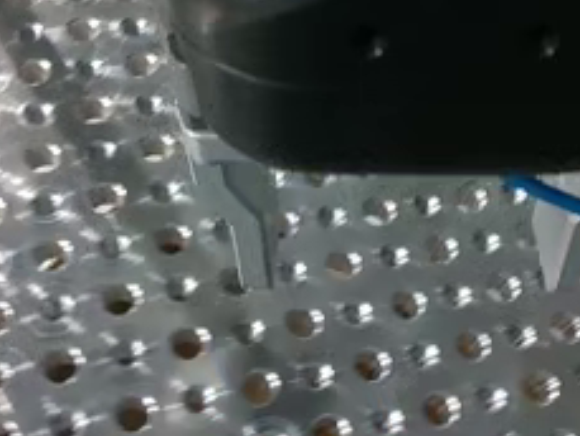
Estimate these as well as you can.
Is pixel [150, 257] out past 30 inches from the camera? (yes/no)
no

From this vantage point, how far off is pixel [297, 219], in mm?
304 millimeters

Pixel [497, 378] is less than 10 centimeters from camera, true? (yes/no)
no

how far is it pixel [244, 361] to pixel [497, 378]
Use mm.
93 millimeters

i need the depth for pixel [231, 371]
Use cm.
27.2 centimeters

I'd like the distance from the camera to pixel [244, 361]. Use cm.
27.5 centimeters

